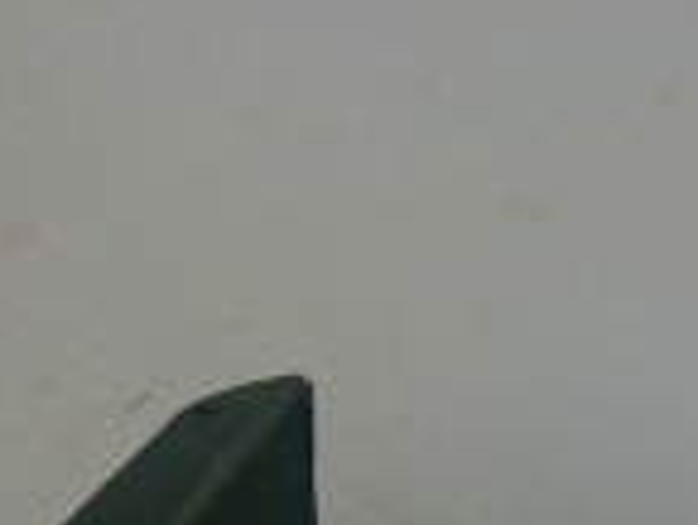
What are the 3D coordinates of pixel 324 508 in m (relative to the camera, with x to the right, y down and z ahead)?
(-0.003, 0.033, 0.142)

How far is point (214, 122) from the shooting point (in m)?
0.219

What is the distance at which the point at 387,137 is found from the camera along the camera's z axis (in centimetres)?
20.6

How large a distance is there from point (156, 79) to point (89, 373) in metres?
0.084

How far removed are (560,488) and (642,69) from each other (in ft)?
0.349

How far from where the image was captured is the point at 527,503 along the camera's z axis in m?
0.137

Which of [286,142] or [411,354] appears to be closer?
[411,354]

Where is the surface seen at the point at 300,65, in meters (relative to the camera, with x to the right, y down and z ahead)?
(-0.008, -0.041, 0.232)

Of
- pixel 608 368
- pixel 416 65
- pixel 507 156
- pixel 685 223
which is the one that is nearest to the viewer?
pixel 608 368

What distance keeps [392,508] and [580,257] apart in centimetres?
5.6

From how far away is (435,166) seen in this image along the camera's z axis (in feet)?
0.646

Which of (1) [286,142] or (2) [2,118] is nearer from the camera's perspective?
(1) [286,142]

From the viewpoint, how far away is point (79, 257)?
0.638 feet

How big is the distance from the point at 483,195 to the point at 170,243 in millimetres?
54

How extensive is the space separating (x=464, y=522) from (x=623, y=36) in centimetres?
12.6

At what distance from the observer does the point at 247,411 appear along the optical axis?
8.9 cm

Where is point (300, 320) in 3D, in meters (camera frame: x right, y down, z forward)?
(-0.007, 0.009, 0.172)

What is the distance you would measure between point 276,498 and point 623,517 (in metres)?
0.063

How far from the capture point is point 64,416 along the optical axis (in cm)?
16.6

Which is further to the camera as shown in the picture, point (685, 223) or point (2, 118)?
point (2, 118)

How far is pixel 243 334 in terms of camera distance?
172mm

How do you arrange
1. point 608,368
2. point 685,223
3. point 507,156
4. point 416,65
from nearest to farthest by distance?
point 608,368 → point 685,223 → point 507,156 → point 416,65

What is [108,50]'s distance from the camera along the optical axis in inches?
9.76
